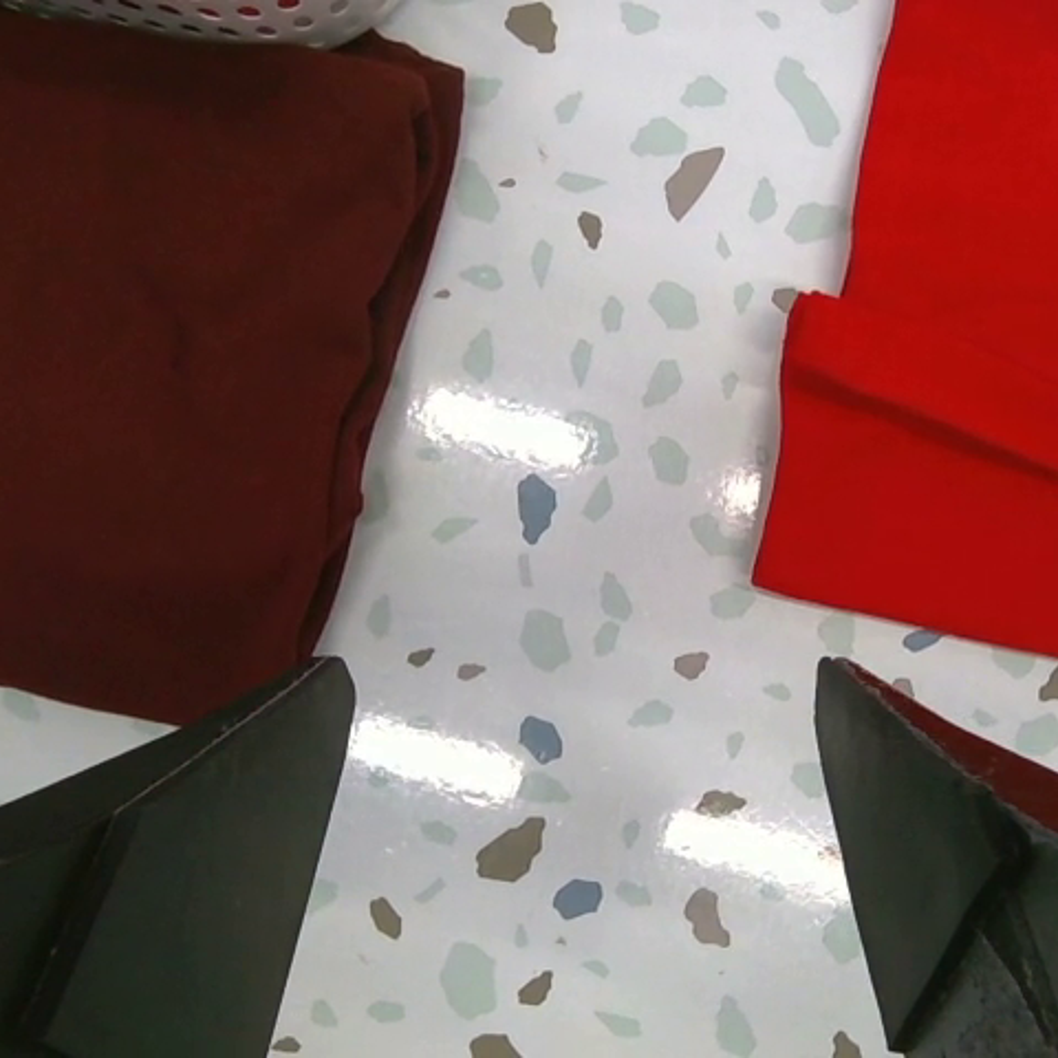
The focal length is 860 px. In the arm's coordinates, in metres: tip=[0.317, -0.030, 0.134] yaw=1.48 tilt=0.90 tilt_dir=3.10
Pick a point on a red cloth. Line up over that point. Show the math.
Red cloth: at (1050, 450)
Going straight down, the gripper lands at: (617, 637)
Error right in the picture: about 0.135 m
Error up in the picture: about 0.059 m
Picture right, in the arm's axes = (cos(yaw), sin(yaw)) = (cos(1.48), sin(1.48)) = (0.091, 0.996)
Picture up, in the arm's axes = (-sin(yaw), cos(yaw)) = (-0.996, 0.091)
Move = error right * picture right + error up * picture up = 0.135 * (0.091, 0.996) + 0.059 * (-0.996, 0.091) = (-0.046, 0.140) m
Goal = tip + move = (0.317, -0.030) + (-0.046, 0.140) = (0.271, 0.110) m
Distance to move = sqrt((-0.046)^2 + 0.140^2) = 0.147 m
Lined up to begin with (within 0.02 m)? 0.147 >= 0.02, so no
